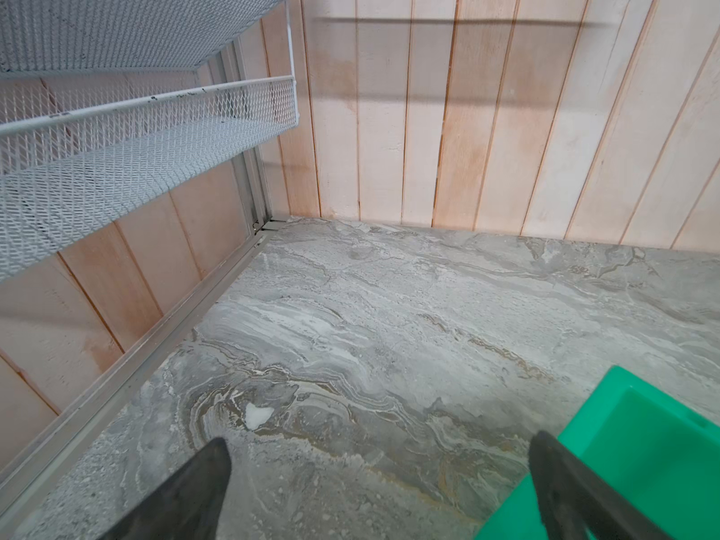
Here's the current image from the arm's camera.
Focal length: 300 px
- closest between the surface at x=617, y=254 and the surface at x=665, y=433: the surface at x=665, y=433
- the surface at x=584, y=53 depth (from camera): 33 centimetres
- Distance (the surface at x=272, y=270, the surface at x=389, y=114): 24 centimetres
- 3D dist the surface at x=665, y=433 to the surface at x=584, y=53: 37 centimetres
